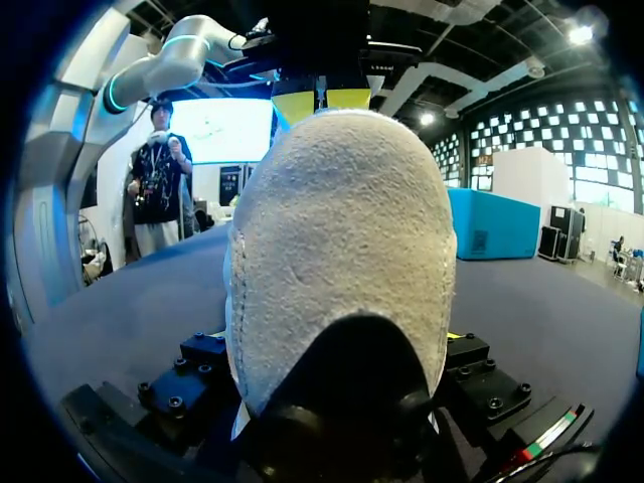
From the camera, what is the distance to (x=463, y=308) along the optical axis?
0.629 ft

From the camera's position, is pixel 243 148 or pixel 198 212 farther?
pixel 198 212

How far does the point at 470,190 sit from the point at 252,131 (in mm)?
1907

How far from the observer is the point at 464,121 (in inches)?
198.96

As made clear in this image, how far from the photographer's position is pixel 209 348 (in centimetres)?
6.6

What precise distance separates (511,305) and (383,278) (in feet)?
0.82

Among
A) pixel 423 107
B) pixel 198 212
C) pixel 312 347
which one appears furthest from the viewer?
pixel 423 107

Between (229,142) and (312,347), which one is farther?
(229,142)

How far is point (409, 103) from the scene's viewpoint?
17.001 ft

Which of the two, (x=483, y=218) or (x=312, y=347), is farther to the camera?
(x=483, y=218)

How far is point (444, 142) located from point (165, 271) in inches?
303.06

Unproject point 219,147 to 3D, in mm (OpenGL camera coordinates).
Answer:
(-1053, 906, -1557)

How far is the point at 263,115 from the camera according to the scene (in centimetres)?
161.4

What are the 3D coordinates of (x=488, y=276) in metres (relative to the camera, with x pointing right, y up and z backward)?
(0.251, -0.048, -0.282)

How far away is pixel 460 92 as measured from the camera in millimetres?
3785

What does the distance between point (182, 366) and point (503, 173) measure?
638.7 centimetres

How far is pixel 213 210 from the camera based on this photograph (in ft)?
12.55

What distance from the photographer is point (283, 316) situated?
0.158 ft

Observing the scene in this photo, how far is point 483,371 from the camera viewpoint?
0.179ft

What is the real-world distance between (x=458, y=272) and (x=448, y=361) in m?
0.28

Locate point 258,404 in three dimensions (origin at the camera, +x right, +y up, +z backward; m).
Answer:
(-0.023, -0.046, -0.046)

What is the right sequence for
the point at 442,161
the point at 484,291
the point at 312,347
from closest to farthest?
the point at 312,347, the point at 484,291, the point at 442,161

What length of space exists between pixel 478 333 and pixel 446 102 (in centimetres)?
689.1
